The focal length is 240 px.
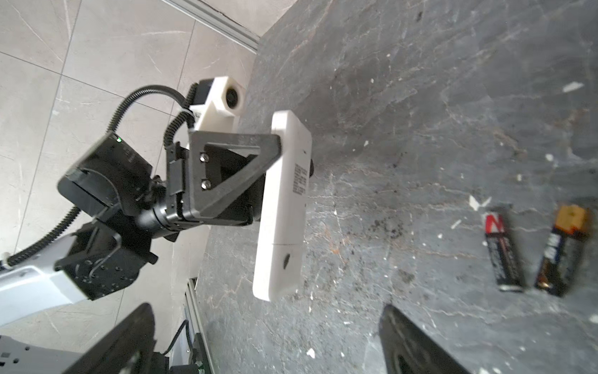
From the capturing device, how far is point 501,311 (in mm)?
158

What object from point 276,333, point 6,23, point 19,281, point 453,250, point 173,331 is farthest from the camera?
point 173,331

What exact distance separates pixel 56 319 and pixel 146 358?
0.785 meters

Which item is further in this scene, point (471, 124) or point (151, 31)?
point (151, 31)

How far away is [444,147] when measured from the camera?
202 mm

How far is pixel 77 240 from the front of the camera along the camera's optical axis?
0.220 metres

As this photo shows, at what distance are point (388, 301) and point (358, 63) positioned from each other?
248mm

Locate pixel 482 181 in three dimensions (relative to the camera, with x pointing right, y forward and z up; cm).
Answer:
(12.1, 17.9, 0.4)

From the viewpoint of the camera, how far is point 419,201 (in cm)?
20.8

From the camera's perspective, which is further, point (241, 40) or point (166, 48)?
point (241, 40)

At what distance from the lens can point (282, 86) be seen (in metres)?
0.473

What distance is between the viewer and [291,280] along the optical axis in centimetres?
17.5

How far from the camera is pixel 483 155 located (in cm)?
18.2

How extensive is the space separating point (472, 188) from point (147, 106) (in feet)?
2.339

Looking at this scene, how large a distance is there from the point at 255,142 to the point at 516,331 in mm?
184

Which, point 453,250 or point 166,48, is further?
point 166,48

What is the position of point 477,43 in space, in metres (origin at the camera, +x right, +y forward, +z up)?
(0.135, 0.200, 0.103)

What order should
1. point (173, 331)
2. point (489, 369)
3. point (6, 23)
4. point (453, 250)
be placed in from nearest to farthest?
1. point (489, 369)
2. point (453, 250)
3. point (6, 23)
4. point (173, 331)

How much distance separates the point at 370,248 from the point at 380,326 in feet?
0.450

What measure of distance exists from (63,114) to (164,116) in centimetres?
22.8

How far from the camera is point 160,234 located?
226 mm

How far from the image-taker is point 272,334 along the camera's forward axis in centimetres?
32.6

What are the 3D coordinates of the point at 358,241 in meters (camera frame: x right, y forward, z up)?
(0.056, 0.247, -0.050)
